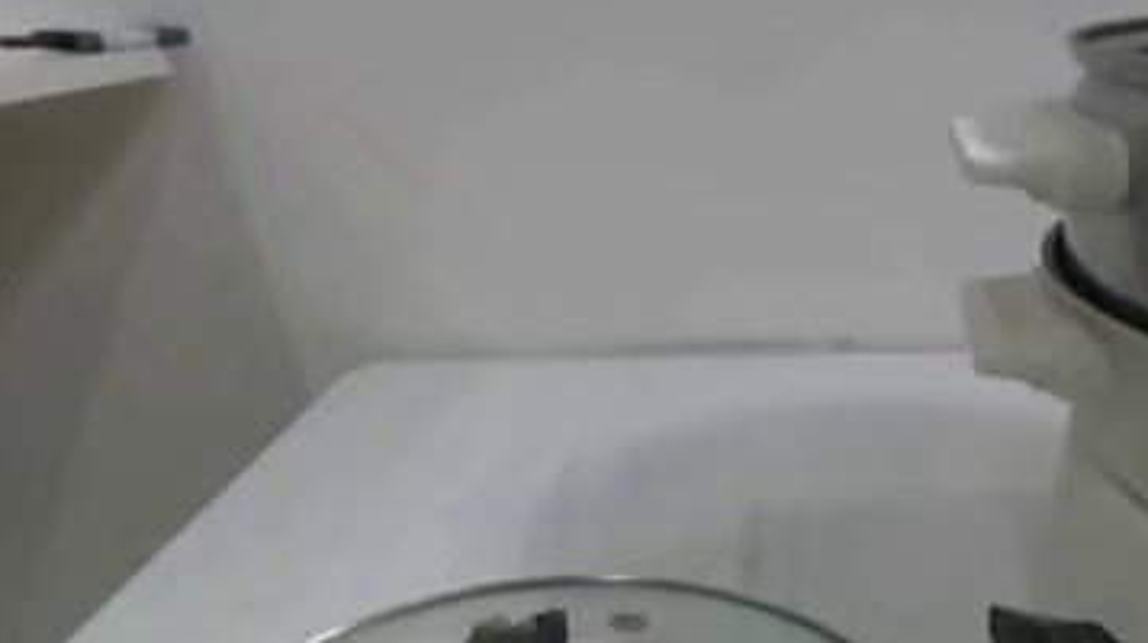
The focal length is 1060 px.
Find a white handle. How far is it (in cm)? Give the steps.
Pixel: (1043, 149)
Opposite edges: (959, 155), (1127, 155)
Span in the image = 1127 − 959 = 168 px
True span ≈ 4.7 cm
Distance from the camera = focal length × true span ÷ span in the image = 1060 × 4.7 ÷ 168 = 29.7 cm
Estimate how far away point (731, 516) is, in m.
0.51
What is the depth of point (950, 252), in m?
0.68
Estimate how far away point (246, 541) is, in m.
0.50
